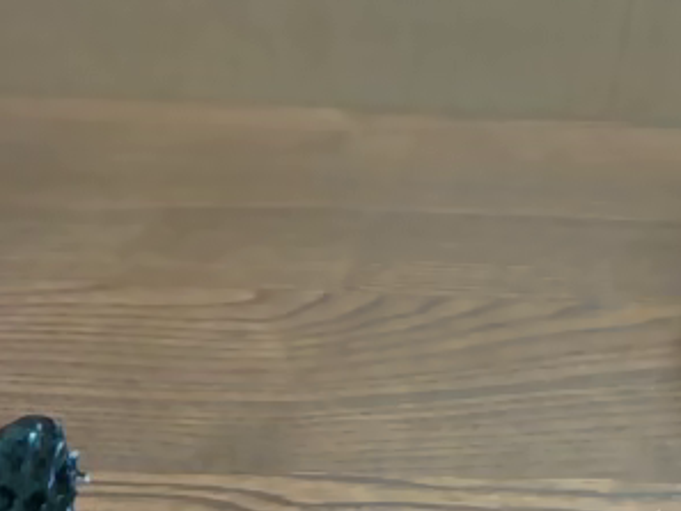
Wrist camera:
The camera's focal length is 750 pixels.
The point at x=384, y=372 has a depth from the camera of 13.9 inches.
A string stretched from the point at x=372, y=413 to the point at x=141, y=168 would measure 10.7 inches.
Along the camera's viewing axis, the point at x=464, y=17 is 22.3 inches out.
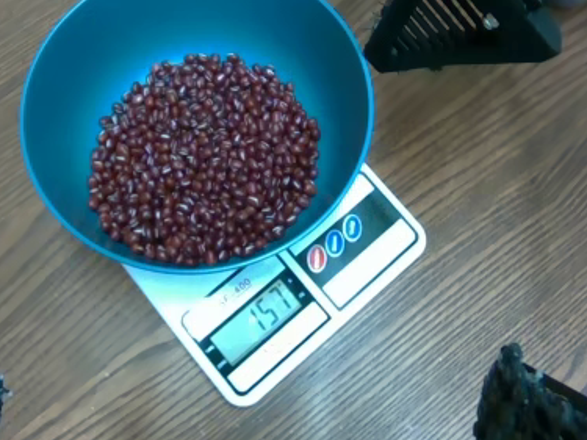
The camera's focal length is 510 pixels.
The point at x=274, y=232 has a depth from the camera of 10.6 inches.
A string stretched from the point at x=373, y=143 to the point at x=216, y=201 would measure 5.0 inches.
Along the camera's viewing axis, the point at x=216, y=201 is 10.8 inches out.
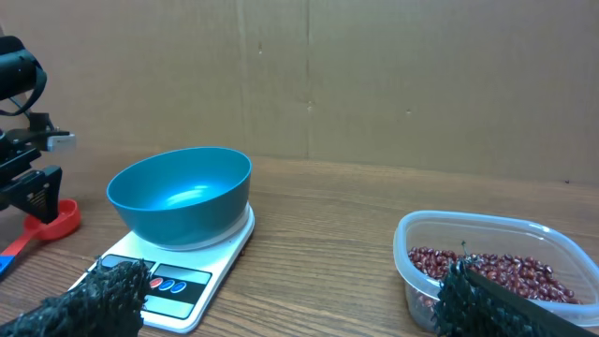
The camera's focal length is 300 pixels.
The point at x=490, y=172 has a depth from the camera of 22.1 inches.
A string stretched from the point at x=490, y=172 to the point at x=277, y=57 would measure 18.0 inches.
Along the camera's viewing axis, the point at x=277, y=57 is 23.3 inches out.
